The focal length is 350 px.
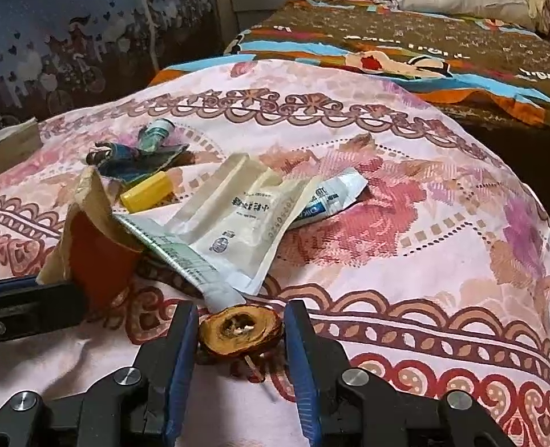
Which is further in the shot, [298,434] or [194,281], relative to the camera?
[194,281]

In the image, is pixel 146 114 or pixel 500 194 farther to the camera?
pixel 146 114

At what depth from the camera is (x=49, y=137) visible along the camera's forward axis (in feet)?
1.131

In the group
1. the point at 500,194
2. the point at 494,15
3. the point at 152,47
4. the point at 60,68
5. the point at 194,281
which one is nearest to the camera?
the point at 194,281

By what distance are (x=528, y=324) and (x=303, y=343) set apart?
100mm

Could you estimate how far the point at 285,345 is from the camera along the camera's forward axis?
0.114 m

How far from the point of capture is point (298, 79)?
27.7 centimetres

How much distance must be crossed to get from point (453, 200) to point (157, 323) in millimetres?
156

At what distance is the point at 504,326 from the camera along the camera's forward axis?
11.1 cm

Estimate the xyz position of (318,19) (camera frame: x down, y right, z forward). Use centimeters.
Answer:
(-78.8, 18.7, 119.7)

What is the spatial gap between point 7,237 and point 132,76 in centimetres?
108.5

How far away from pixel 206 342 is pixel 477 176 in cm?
17.3

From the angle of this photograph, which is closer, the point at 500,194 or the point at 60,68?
the point at 500,194

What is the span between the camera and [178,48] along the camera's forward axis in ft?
4.316

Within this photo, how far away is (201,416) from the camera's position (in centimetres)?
9.8

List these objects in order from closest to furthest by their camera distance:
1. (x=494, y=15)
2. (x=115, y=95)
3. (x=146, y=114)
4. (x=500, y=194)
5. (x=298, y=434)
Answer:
(x=298, y=434) < (x=500, y=194) < (x=146, y=114) < (x=115, y=95) < (x=494, y=15)

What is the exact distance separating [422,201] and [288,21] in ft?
3.914

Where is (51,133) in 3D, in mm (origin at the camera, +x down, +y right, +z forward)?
(-111, -269, 354)

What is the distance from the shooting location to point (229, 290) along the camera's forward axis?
0.140 metres

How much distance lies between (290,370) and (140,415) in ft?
0.167

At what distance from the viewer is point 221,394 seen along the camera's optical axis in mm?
104

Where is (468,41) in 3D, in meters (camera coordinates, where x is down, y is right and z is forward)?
(-0.626, 0.700, 0.978)

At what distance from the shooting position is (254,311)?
0.119 meters
